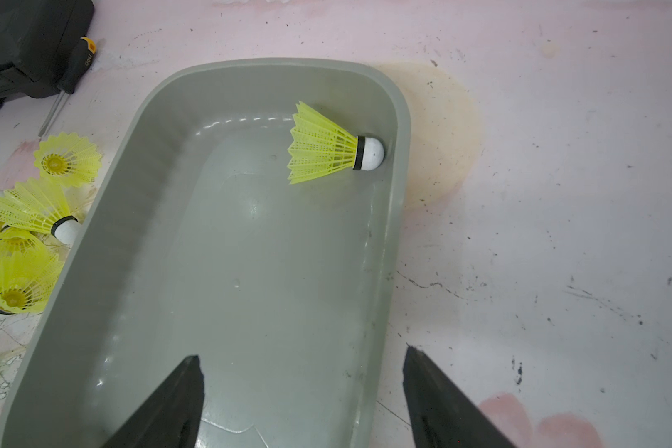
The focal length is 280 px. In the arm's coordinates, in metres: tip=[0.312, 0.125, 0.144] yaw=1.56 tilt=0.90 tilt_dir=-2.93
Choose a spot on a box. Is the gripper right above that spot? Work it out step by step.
Box: at (272, 266)
Where the gripper would land: (347, 354)
Error right in the image ≈ -0.063 m
Error up in the image ≈ 0.063 m
Image right, in the arm's axes = (cos(yaw), sin(yaw)) = (cos(1.56), sin(1.56)) = (0.011, 1.000)
Image up, in the arm's axes = (-sin(yaw), cos(yaw)) = (-1.000, 0.011)
Move = error right × image right + error up × image up = -0.063 × (0.011, 1.000) + 0.063 × (-1.000, 0.011) = (-0.064, -0.062) m
Target = tip + move = (0.312, 0.125) + (-0.064, -0.062) = (0.248, 0.063) m
Length of the move = √((-0.064)² + (-0.062)²) = 0.089 m
Lined up (within 0.02 m)? 0.089 ≥ 0.02, so no
